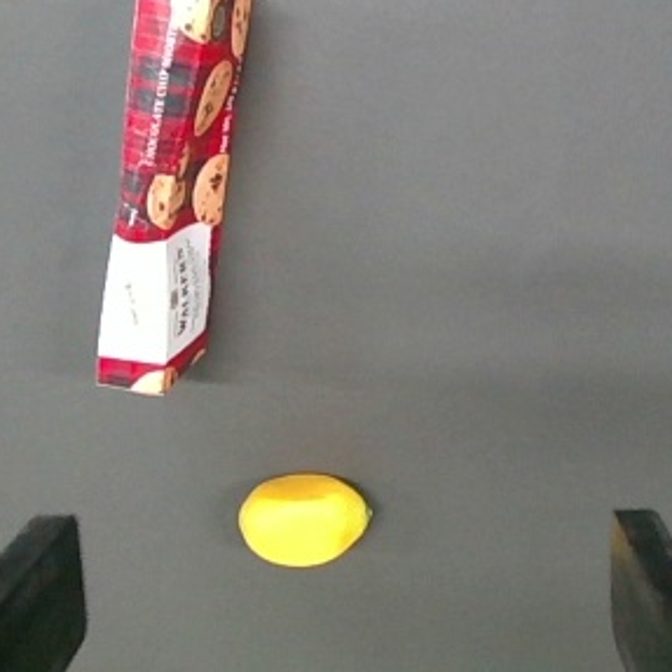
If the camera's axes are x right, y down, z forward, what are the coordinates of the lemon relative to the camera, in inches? (-2.7, 7.2, 22.2)
